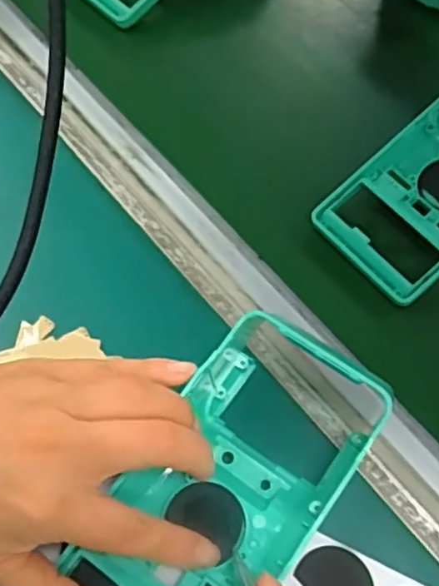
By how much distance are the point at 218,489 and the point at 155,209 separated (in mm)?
180

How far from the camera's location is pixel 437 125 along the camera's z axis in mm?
403

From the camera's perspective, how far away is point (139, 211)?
39.4 cm

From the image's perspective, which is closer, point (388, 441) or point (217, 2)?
point (388, 441)

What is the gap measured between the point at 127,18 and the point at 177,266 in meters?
0.21

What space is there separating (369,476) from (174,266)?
0.16m

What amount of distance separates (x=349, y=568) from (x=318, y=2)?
1.339 ft

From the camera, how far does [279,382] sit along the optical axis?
0.34m

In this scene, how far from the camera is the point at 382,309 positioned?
376mm

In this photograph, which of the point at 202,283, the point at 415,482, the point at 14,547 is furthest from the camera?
the point at 202,283

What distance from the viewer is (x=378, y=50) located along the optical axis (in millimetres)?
494

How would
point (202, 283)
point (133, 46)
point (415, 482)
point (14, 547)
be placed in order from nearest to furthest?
point (14, 547), point (415, 482), point (202, 283), point (133, 46)

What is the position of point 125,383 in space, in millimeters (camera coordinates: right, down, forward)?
(-38, 36, 256)

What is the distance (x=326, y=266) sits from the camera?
1.283 feet

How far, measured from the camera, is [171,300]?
36.6 cm

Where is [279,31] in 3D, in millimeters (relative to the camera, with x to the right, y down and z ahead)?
(45, -195, 492)

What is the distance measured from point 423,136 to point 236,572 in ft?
0.91

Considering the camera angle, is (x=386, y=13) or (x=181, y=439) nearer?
(x=181, y=439)

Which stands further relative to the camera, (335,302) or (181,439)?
(335,302)

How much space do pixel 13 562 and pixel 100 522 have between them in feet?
0.12

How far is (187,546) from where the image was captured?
0.26 metres

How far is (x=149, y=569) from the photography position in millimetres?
265

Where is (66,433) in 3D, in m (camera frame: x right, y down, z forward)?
(-0.058, 0.054, 0.242)
